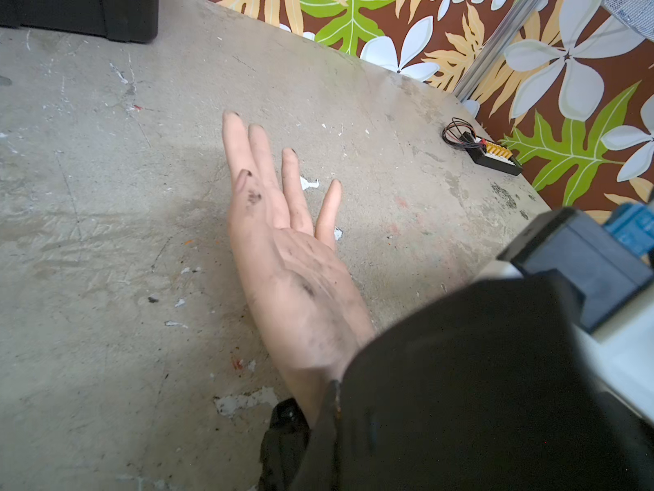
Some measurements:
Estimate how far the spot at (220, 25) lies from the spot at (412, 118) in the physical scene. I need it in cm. About 31.9 centimetres.
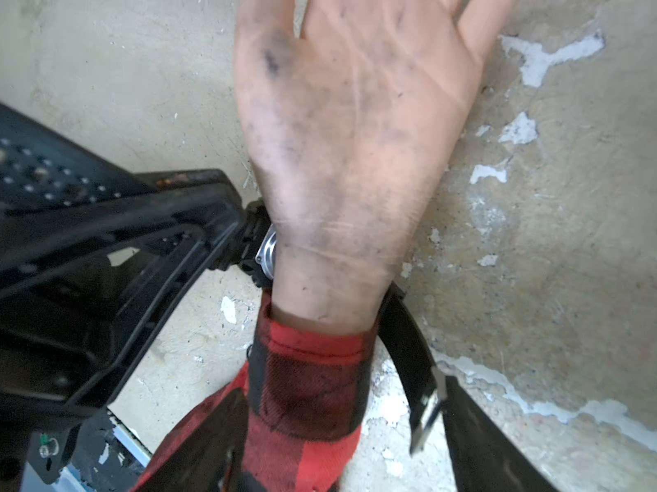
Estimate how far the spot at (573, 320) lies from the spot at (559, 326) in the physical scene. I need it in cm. About 0.6 centimetres.
